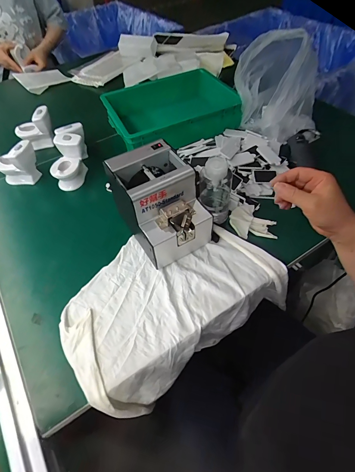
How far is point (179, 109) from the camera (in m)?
0.77
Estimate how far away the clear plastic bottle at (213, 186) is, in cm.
56.3
